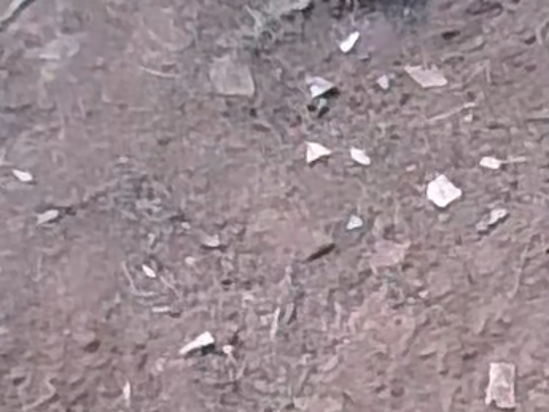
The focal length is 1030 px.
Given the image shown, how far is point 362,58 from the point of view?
1458 millimetres

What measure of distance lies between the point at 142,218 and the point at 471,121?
1.449ft

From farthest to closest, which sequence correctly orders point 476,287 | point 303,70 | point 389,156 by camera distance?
point 303,70, point 389,156, point 476,287

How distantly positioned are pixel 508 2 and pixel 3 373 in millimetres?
858

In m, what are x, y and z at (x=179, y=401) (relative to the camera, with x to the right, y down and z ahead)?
(-0.100, 0.209, 1.123)

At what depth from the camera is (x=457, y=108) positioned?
136.3 centimetres

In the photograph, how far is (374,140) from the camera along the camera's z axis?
51.99 inches

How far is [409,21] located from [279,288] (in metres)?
0.514

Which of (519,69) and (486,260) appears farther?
(519,69)

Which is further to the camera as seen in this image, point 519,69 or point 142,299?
point 519,69

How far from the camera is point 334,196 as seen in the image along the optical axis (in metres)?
1.246

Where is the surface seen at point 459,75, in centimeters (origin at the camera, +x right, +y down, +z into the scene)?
(25.6, -18.2, 141.2)

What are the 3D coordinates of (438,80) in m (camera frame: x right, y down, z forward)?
(0.227, -0.175, 1.413)

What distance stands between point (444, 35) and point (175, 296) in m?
0.571

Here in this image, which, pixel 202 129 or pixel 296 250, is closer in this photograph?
pixel 296 250

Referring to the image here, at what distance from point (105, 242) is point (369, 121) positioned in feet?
1.224

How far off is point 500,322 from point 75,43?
26.51 inches

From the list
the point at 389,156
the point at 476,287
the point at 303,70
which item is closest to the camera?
the point at 476,287

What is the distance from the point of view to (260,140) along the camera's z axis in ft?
4.328

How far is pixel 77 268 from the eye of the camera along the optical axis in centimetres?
122.1

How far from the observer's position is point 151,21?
1.419 m

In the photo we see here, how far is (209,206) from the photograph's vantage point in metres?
1.258

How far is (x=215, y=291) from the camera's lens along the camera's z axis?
119.1 centimetres
